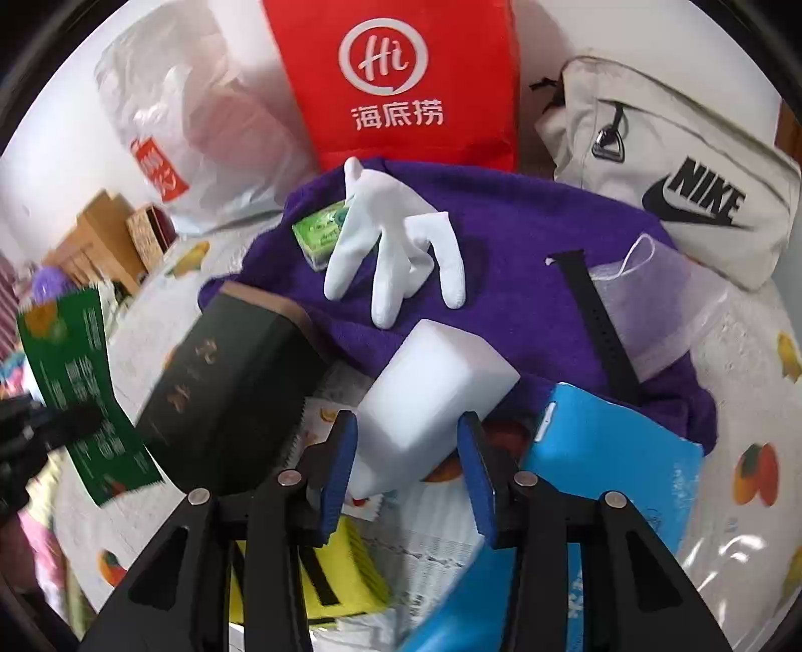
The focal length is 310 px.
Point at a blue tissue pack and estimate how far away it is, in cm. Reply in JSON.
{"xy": [591, 447], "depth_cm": 9.9}
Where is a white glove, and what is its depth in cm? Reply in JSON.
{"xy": [385, 209], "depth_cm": 20.3}
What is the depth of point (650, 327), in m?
0.157
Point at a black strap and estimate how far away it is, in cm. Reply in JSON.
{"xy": [625, 388], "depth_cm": 15.3}
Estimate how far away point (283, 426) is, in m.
0.171
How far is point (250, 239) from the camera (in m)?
0.316
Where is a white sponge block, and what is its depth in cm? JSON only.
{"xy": [444, 372], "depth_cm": 10.5}
